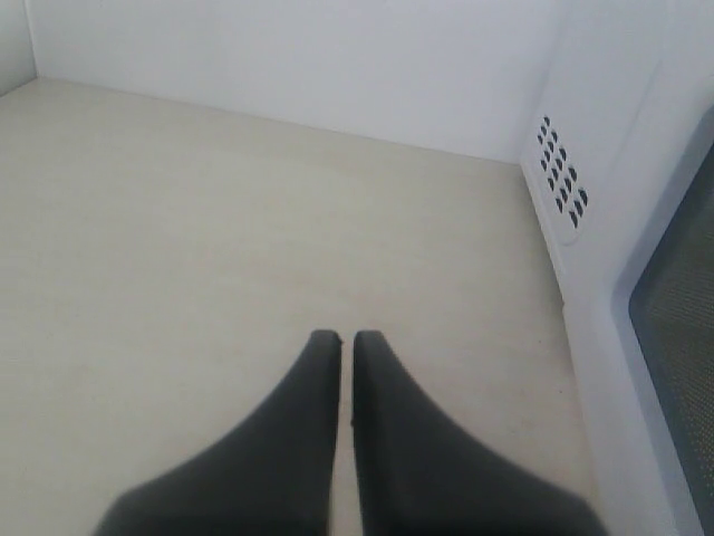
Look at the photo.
Could you estimate how far the surface at (x=666, y=399) is from the camera? (in m)
0.292 metres
From the camera's point of view, how much farther is the surface at (x=213, y=72) than the surface at (x=395, y=430)? (in m)
0.557 metres
What's the distance from my viewpoint to the surface at (x=502, y=207)? (in m)
0.571 metres
In this picture, how far from the camera is the surface at (x=505, y=486)? (in m)
0.061 metres
The surface at (x=373, y=294) is how far from the camera? (in m)
0.424 metres
depth of the surface at (x=23, y=285)
(in m)
0.382 metres
So how far is the surface at (x=373, y=294) from the surface at (x=395, y=430)? (in m)
0.349 metres
